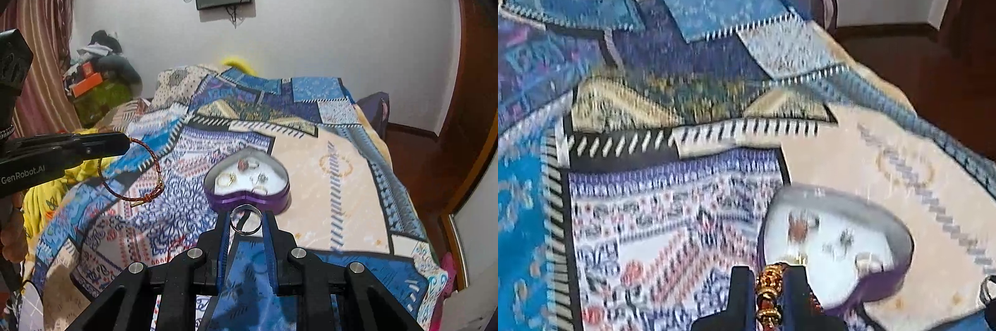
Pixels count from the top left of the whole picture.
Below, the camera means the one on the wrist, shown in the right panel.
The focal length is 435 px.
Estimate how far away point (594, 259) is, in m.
0.257
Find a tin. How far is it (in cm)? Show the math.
Location: (841, 243)
Edge pixels: (765, 217), (902, 282)
Apparent size = √((902 - 765)² + (282 - 217)²) = 152 px
True size ≈ 9.7 cm
Depth = focal length × true size / apparent size = 435 × 9.7 / 152 = 27.8 cm
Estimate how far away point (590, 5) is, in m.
0.718
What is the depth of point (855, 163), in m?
0.366
